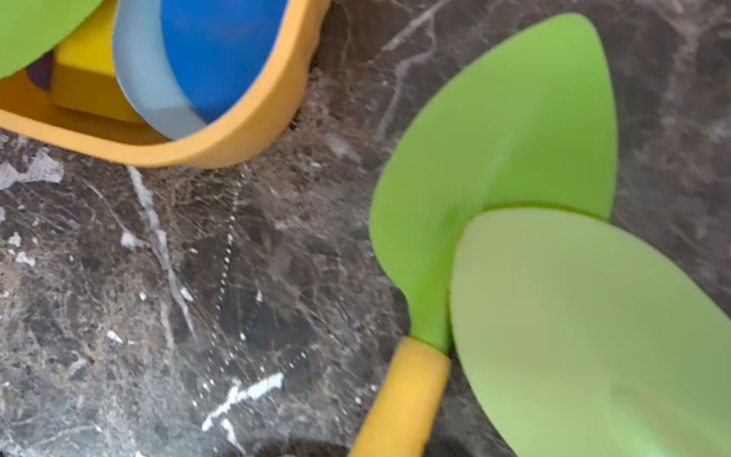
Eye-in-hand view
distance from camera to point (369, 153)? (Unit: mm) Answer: 234 millimeters
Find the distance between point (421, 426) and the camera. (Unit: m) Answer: 0.201 meters
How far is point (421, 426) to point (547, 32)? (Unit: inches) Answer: 5.0 inches
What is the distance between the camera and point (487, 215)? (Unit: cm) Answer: 21.7 centimeters
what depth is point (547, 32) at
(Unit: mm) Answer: 210 millimeters
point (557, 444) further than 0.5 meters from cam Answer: no
